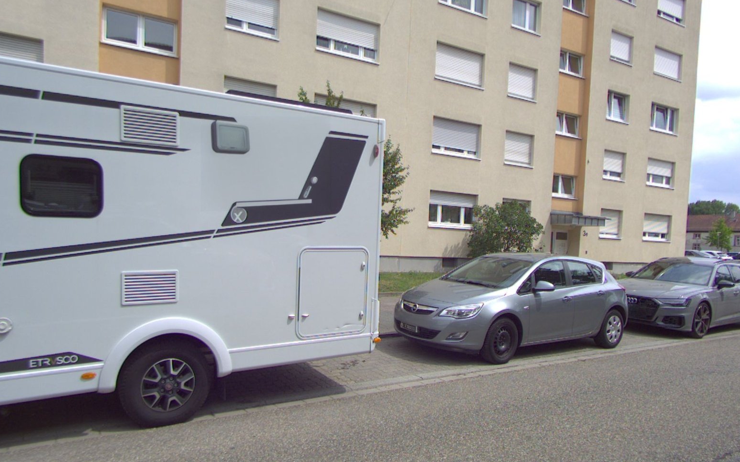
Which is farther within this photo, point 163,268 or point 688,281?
point 688,281

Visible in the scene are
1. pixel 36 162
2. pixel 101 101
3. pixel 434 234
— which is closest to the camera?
pixel 36 162

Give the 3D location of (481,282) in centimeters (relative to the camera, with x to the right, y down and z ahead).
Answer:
(164, 73, 703)

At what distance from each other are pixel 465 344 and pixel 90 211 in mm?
4738

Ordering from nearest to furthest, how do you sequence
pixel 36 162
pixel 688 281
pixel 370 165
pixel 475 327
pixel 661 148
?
1. pixel 36 162
2. pixel 370 165
3. pixel 475 327
4. pixel 688 281
5. pixel 661 148

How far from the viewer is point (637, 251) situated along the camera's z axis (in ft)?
83.8

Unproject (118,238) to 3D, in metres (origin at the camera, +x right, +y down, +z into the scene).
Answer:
(-1.95, 0.05, 3.53)

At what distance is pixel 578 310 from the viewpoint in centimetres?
762

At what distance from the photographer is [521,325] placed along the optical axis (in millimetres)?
6846

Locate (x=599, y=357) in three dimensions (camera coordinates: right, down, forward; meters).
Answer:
(3.36, 1.78, 7.03)

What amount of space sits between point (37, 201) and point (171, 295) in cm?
117

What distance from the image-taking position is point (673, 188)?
27010 mm

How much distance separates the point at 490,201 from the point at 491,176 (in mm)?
1019

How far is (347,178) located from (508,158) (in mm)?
17457

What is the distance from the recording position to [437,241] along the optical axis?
1883 centimetres

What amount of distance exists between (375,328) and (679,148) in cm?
2844

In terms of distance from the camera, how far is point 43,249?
3260mm

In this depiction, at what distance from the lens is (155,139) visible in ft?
12.0

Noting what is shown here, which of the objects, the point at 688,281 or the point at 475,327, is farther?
the point at 688,281

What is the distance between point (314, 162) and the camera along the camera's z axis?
445 centimetres

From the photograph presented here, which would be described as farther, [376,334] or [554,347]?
[554,347]

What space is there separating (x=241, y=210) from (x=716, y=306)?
34.2ft

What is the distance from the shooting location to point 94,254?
11.3 feet
